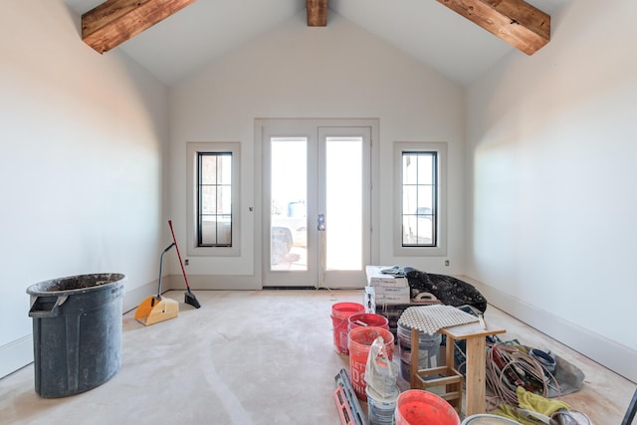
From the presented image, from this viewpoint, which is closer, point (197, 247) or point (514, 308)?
point (514, 308)

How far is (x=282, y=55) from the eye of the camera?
3.87 m

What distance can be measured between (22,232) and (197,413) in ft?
6.19

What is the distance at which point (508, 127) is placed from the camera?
10.0 feet

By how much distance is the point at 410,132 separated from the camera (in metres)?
3.91

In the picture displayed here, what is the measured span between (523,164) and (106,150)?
4.42 metres

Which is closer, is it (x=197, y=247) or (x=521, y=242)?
(x=521, y=242)

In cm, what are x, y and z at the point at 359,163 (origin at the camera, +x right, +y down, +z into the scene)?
(62, -73, 396)

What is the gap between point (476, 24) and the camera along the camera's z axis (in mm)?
2820

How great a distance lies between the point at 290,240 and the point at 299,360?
2.02 metres

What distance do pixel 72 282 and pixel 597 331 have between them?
13.6 ft

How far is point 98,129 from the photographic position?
2.68 meters

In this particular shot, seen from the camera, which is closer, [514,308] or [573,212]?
[573,212]

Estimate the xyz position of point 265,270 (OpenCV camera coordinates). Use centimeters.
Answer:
(-79, 85, 392)

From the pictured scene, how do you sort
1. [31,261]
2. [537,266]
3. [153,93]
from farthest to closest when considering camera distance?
[153,93]
[537,266]
[31,261]

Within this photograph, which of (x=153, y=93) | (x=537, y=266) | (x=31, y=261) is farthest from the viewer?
(x=153, y=93)

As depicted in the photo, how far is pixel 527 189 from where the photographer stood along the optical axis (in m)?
2.77

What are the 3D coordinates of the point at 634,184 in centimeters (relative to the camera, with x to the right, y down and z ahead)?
(221, -19, 185)

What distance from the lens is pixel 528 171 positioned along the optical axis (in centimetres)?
276

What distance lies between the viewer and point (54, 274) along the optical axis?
2227 millimetres

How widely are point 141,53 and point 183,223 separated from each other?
86.7 inches

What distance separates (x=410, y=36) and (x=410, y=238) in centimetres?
278

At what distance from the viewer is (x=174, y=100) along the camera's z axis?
387 centimetres
